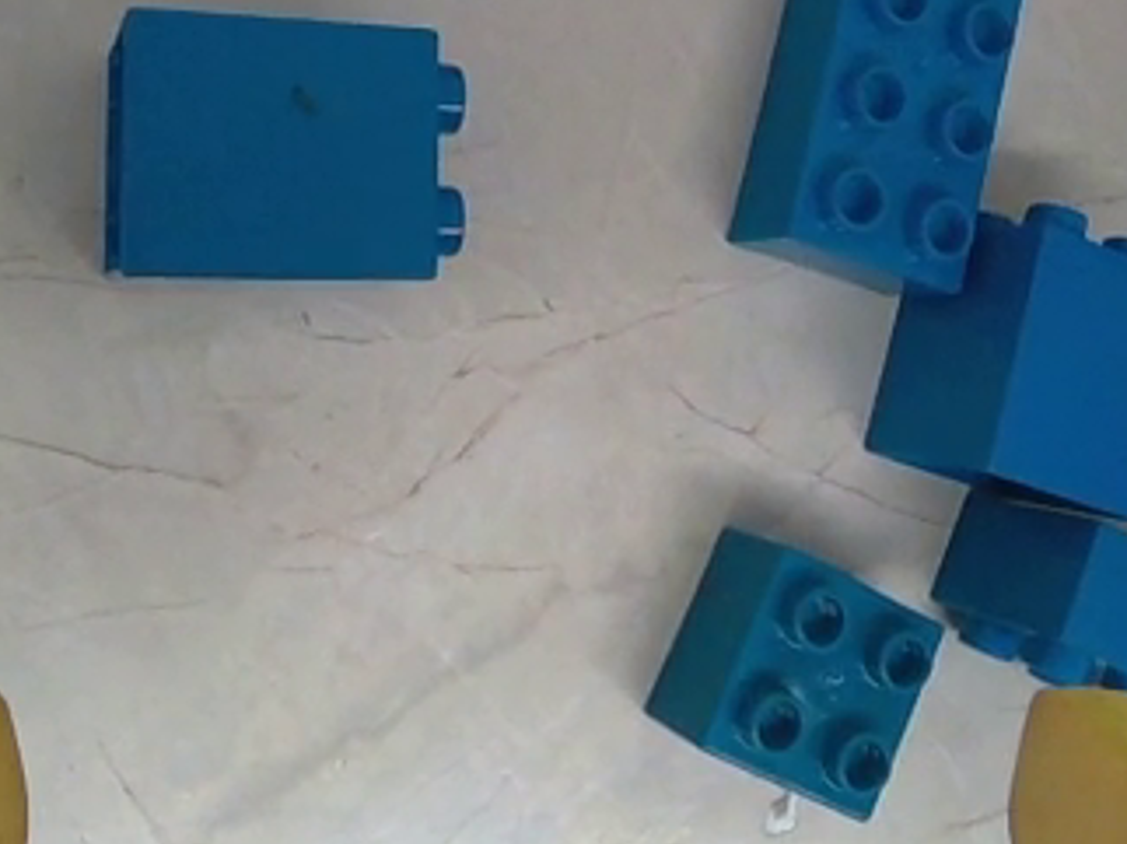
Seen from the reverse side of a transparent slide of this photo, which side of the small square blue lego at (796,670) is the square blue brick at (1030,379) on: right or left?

left

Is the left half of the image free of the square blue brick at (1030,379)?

yes

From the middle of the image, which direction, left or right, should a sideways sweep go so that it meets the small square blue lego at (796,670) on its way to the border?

right

